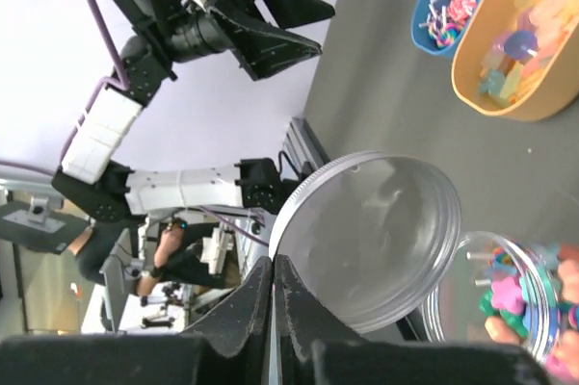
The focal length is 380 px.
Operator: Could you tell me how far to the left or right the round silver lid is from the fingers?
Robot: Right: 0.040 metres
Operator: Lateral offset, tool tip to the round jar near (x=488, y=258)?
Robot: Right: 0.143 metres
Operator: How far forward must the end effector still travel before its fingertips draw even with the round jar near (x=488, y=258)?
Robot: About 0.058 metres
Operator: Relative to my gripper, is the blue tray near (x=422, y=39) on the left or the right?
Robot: Right
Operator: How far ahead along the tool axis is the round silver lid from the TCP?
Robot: About 0.020 metres
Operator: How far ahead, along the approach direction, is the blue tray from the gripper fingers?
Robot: About 0.313 metres
